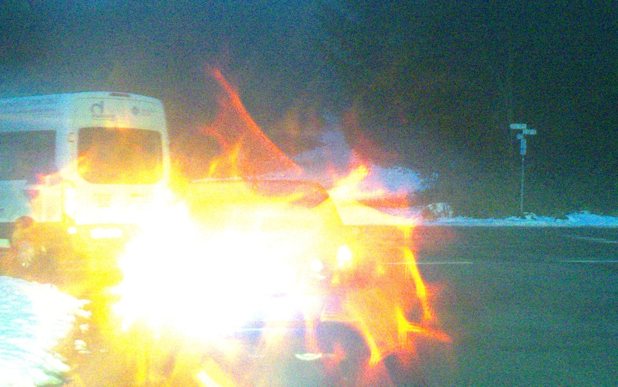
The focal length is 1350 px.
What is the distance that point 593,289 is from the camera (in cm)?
1781

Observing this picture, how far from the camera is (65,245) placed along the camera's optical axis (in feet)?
64.0

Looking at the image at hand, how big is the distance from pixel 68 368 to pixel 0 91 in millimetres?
8001

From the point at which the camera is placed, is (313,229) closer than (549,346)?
Yes

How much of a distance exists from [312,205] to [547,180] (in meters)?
32.9

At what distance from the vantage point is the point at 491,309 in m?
15.3

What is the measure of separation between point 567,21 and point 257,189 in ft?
138

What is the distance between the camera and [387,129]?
53874mm

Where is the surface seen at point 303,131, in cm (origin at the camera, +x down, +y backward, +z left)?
(-44, -953, 4)

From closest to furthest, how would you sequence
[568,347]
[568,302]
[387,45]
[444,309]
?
[568,347], [444,309], [568,302], [387,45]

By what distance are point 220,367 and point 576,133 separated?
41.3 m

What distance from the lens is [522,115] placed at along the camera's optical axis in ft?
147

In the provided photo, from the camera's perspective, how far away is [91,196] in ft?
62.9

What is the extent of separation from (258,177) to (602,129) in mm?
43674

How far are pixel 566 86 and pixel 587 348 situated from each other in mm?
40807

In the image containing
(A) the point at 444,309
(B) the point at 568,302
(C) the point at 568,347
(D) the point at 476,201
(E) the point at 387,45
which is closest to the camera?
(C) the point at 568,347

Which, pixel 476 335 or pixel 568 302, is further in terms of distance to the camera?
pixel 568 302

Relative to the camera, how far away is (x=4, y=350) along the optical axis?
34.5ft

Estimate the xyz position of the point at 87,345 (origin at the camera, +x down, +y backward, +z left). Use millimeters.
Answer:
(1316, -11753, 1928)

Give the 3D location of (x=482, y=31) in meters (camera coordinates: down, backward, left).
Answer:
(-6.44, -54.17, -6.96)

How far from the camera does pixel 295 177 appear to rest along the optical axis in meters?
9.58

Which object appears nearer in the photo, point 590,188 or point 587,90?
point 590,188

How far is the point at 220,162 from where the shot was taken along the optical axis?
31.0ft
